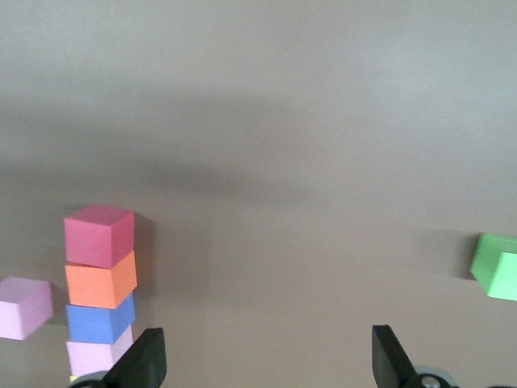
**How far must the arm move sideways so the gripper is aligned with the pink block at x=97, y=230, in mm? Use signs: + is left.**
231

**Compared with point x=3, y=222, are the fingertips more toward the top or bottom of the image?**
bottom

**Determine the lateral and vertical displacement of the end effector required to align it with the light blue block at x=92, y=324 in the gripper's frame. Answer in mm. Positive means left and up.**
(262, -143)

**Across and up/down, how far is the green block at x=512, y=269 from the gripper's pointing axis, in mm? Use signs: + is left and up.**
(-271, -47)

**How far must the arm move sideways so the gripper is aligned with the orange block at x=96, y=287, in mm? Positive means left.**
244

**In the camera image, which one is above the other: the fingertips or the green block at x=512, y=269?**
the green block at x=512, y=269

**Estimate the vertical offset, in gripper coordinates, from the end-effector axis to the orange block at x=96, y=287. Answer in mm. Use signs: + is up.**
-84

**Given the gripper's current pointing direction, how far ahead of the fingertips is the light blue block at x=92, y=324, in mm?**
302

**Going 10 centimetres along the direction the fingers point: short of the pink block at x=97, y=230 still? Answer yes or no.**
yes

